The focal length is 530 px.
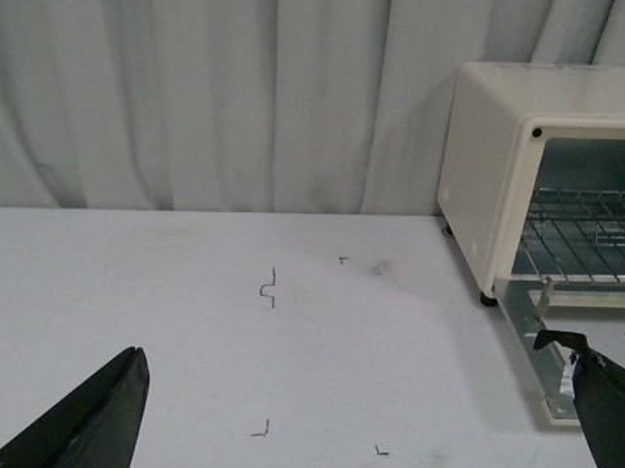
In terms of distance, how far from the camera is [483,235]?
0.490 meters

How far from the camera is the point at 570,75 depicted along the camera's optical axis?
0.523m

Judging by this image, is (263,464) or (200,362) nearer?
(263,464)

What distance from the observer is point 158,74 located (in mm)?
581

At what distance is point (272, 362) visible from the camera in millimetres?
459

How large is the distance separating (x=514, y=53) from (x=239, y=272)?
38.4 cm

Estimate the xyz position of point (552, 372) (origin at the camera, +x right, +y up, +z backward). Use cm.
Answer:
(17.6, -10.3, -38.6)

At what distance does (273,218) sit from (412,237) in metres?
0.176

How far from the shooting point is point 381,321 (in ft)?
1.674

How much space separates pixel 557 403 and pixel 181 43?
0.485 m

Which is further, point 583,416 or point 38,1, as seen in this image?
point 38,1

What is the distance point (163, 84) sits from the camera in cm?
58.0

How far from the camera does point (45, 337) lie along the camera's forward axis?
477 mm

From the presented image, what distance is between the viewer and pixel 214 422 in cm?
39.9

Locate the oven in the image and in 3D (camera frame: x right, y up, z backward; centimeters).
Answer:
(500,168), at (15.9, 5.5, -44.7)

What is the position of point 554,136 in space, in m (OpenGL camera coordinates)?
(0.188, 0.075, -0.410)

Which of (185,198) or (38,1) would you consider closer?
(38,1)

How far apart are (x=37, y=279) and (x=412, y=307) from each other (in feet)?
1.297
